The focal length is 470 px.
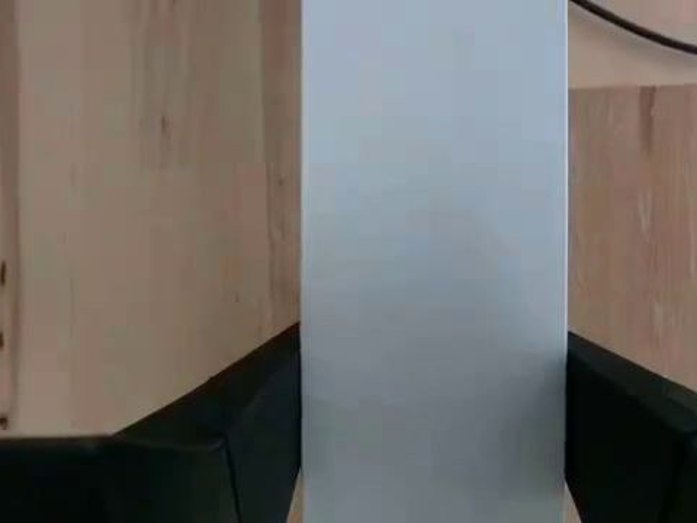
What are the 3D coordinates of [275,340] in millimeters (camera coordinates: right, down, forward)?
(-14, 15, 93)

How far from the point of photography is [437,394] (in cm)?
8.7

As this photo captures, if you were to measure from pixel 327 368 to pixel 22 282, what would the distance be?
12.5 centimetres

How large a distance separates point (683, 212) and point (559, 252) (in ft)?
0.249

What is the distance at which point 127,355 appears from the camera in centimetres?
15.6

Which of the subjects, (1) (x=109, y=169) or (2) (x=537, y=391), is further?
(1) (x=109, y=169)

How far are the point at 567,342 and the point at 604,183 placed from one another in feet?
0.233

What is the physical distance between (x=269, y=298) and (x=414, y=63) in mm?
87

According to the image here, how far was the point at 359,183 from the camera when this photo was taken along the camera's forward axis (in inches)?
3.49

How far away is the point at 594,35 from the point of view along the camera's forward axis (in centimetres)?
13.3

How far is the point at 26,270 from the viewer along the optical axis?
6.30 inches

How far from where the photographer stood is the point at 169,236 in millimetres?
153

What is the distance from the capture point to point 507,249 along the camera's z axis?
85 millimetres

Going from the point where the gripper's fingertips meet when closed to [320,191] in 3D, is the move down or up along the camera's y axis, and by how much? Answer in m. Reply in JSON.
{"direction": "up", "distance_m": 0.032}

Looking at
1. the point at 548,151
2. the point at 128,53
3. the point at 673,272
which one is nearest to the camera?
the point at 548,151

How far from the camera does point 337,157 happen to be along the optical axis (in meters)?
0.089

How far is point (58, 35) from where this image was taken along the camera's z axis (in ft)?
0.512

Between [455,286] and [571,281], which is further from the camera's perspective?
[571,281]

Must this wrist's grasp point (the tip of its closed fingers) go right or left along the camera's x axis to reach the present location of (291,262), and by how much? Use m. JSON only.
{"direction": "left", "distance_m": 0.036}

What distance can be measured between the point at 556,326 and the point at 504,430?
0.86 inches

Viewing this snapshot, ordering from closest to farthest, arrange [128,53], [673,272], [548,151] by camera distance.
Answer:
1. [548,151]
2. [673,272]
3. [128,53]

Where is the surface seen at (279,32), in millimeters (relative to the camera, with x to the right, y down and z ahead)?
(-21, -70, 146)

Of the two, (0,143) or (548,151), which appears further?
(0,143)

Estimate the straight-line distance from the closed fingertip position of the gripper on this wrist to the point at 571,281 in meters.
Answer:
0.057

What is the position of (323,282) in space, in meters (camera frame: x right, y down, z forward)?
(-0.005, 0.004, 0.089)

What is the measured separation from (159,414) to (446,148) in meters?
0.064

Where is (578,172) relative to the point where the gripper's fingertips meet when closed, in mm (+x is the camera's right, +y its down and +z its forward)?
(49, -46, 26)
